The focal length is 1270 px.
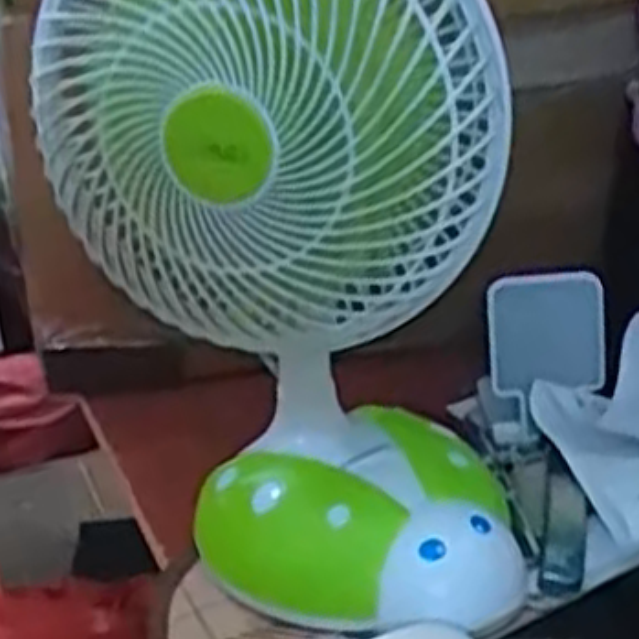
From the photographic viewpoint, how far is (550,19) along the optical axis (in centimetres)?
68.3

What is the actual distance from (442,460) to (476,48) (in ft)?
0.735

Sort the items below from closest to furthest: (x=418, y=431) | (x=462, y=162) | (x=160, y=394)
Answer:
(x=462, y=162) → (x=418, y=431) → (x=160, y=394)

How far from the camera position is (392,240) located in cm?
54.8

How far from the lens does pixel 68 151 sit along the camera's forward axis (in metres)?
0.557

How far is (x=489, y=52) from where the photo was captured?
1.734 feet

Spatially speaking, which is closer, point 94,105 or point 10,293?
point 94,105

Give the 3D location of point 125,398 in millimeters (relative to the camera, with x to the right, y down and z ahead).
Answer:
(-126, 51, 827)

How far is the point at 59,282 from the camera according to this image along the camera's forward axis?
76.8 cm

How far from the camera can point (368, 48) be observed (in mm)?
506

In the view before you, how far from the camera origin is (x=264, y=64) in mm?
515

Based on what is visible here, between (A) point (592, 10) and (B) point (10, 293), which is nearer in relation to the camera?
(A) point (592, 10)

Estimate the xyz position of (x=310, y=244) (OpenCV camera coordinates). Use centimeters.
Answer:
(-0.4, -3.1, 54.2)

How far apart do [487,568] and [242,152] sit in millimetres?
235

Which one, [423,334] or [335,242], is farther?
[423,334]

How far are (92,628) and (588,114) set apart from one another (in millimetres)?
446

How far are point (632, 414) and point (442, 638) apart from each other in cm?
18.0

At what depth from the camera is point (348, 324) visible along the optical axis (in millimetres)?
586

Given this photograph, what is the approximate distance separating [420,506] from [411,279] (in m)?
0.127

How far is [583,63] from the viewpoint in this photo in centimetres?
75.7

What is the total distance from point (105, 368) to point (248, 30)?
359 millimetres

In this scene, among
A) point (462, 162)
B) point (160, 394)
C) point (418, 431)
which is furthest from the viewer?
point (160, 394)

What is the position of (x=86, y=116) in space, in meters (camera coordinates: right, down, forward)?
(-0.097, -0.084, 0.545)
